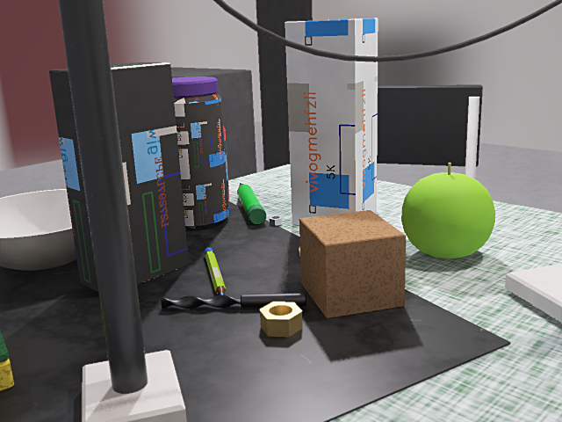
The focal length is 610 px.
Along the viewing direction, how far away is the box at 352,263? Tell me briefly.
Around 42.9 centimetres.
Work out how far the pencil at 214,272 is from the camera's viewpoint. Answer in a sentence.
The pencil at 214,272 sits about 50.6 centimetres away.
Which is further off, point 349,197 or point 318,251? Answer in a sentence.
It's point 349,197.
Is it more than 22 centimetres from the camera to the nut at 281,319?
yes
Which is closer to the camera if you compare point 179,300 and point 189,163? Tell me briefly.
Closer: point 179,300
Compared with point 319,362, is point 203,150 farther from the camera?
yes
